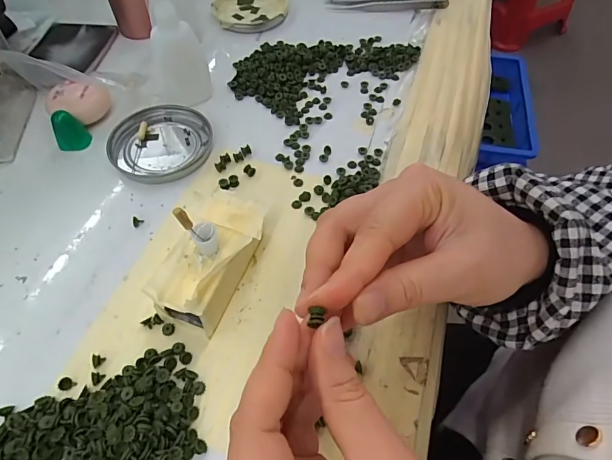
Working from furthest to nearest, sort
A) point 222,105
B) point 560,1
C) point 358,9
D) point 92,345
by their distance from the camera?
1. point 560,1
2. point 358,9
3. point 222,105
4. point 92,345

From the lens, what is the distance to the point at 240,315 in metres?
0.26

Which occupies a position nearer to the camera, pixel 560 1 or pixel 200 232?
pixel 200 232

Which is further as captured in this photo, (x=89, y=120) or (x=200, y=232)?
(x=89, y=120)

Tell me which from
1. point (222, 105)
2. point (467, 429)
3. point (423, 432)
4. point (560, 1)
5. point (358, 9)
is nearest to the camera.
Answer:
point (423, 432)

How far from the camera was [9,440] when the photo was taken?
0.21 m

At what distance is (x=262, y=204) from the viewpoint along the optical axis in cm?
26.3

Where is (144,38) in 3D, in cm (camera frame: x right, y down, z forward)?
(-16.5, -19.6, 42.4)

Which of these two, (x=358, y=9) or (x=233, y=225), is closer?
(x=233, y=225)

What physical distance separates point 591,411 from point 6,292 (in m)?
0.34

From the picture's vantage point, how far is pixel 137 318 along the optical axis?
0.25 m

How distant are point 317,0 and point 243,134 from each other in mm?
222

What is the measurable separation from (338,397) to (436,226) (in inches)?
3.53

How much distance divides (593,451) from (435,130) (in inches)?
9.26

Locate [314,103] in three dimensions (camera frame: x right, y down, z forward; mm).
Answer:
(8, -111, 365)

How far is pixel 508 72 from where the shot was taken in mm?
1076

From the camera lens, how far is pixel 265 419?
0.14m

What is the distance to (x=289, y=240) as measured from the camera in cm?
28.7

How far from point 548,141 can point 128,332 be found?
2.10m

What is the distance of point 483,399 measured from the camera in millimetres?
322

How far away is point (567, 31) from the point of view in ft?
5.95

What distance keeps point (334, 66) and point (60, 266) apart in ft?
0.94

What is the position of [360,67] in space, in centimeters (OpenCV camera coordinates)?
(5.2, -15.4, 39.1)
